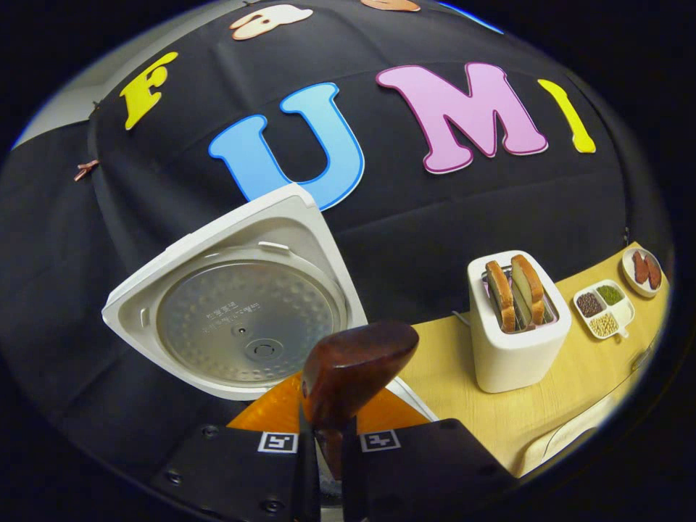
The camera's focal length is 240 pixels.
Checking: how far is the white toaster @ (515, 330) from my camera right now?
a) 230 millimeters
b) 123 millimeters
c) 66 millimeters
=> a
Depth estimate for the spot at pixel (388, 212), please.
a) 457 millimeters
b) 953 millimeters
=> a
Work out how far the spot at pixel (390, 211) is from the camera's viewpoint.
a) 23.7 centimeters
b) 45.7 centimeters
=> b
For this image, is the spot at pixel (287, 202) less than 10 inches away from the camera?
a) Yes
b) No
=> a
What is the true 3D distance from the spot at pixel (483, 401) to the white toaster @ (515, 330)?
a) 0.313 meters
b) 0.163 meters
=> b
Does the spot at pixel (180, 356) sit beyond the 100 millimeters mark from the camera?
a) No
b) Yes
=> b
